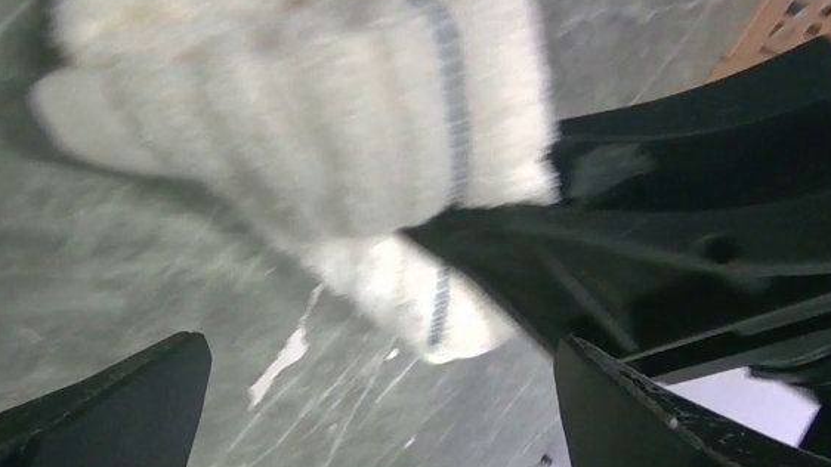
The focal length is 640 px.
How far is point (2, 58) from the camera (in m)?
0.12
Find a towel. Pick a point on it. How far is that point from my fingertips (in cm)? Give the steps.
Where the fingertips would meet: at (378, 346), depth ~ 14.9 cm
Towel: at (308, 74), depth ~ 12.1 cm
Ahead = object depth - fingertip depth = 12.1 - 14.9 = -2.8 cm
Right of the fingertips ~ -1.2 cm
Down from the fingertips ~ -5.5 cm
Total distance = sqrt(ahead**2 + right**2 + down**2) = sqrt((-2.8)**2 + (-1.2)**2 + (-5.5)**2) = 6.3 cm
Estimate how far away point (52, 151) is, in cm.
14.2
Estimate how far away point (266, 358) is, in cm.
24.4
